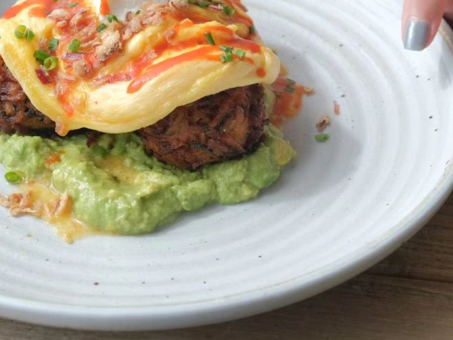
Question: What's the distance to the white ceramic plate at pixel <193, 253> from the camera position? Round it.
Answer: 48 centimetres

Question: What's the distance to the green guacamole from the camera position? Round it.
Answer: 52 centimetres

